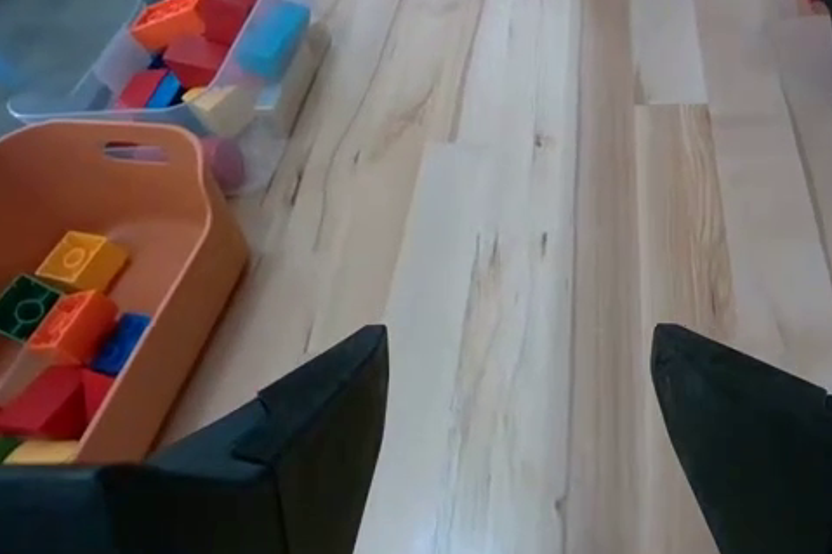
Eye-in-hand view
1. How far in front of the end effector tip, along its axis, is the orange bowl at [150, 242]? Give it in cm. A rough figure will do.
24
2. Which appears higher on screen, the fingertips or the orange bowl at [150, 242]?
the orange bowl at [150, 242]
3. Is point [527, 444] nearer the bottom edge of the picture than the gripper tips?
yes
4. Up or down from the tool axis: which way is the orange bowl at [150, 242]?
down
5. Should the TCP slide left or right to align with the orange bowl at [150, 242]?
left
